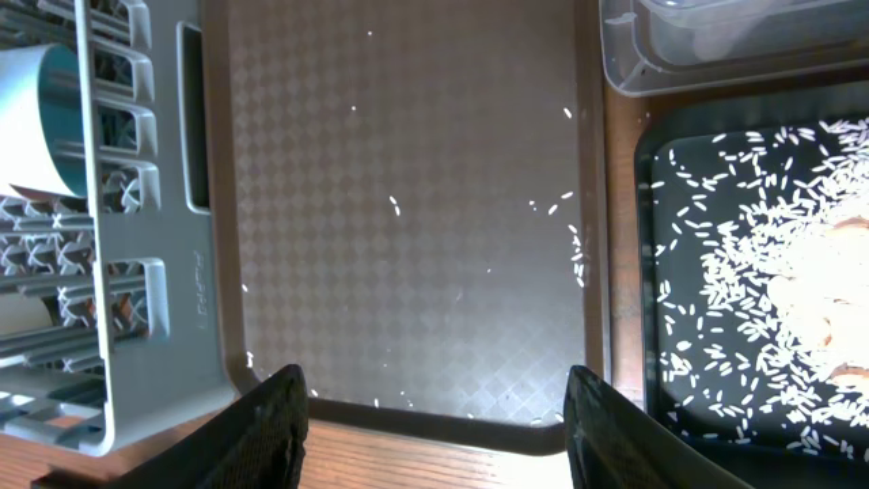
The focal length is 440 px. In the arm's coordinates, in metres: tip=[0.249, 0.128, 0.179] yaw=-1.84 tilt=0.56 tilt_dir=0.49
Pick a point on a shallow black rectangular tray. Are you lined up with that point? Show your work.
Shallow black rectangular tray: pixel (762, 113)
Where the gripper would land: (555, 291)
Error right in the image ≈ 0.102 m
Error up in the image ≈ 0.097 m
Image right, in the arm's axes = (cos(yaw), sin(yaw)) = (cos(-1.84), sin(-1.84)) = (-0.266, -0.964)
Image up, in the arm's axes = (-sin(yaw), cos(yaw)) = (0.964, -0.266)
Move = error right * image right + error up * image up = 0.102 * (-0.266, -0.964) + 0.097 * (0.964, -0.266) = (0.066, -0.124) m
Target = tip + move = (0.249, 0.128) + (0.066, -0.124) = (0.315, 0.004) m
Distance to move = sqrt(0.066^2 + (-0.124)^2) = 0.140 m
Lined up (within 0.02 m)? 0.140 >= 0.02, so no
